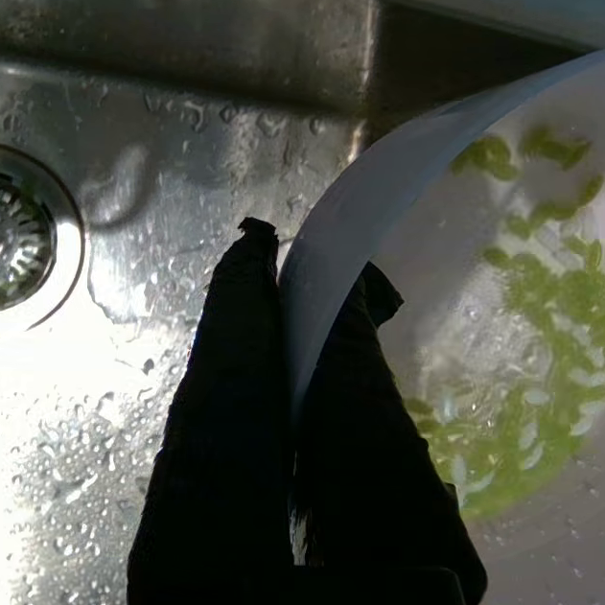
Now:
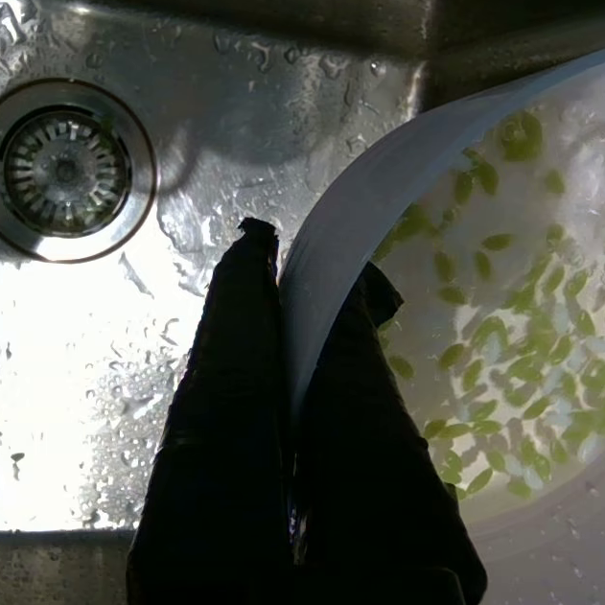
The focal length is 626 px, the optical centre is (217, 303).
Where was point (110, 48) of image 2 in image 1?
[30, 109]
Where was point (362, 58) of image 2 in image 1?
[301, 117]
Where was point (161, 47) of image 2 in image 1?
[86, 107]
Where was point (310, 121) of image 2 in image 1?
[248, 181]
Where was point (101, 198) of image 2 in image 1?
[24, 268]
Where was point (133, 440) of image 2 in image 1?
[66, 526]
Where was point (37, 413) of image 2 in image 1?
out of view
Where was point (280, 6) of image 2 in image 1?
[213, 64]
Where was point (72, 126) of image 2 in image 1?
out of view
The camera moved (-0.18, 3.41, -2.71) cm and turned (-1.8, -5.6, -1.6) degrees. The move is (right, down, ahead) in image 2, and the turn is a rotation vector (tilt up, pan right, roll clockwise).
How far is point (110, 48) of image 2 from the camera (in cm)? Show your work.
Match in image 1: (30, 109)
Lens distortion: small
Corrected for the turn = (30, 109) rotated by (1.8, 5.6, 1.6) degrees = (99, 88)
Disparity in y = 88 − 48 = 40 px
Pixels from centre = 88 − 303 = -215 px
Depth = (focal length × move down − pixels from centre × move ahead) ÷ disparity = (626 × 3.41 − (-215) × (-2.71)) ÷ 40 = (2134.66 − 582.65) ÷ 40 = 1552.01 ÷ 40 = 38.8 cm
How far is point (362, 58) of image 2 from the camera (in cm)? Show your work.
Match in image 1: (301, 117)
Lens distortion: small
Corrected for the turn = (301, 117) rotated by (1.8, 5.6, 1.6) degrees = (371, 95)
Disparity in y = 95 − 58 = 37 px
Pixels from centre = 95 − 303 = -208 px
Depth = (focal length × move down − pixels from centre × move ahead) ÷ disparity = (626 × 3.41 − (-208) × (-2.71)) ÷ 37 = (2134.66 − 563.68) ÷ 37 = 1570.98 ÷ 37 = 42.5 cm
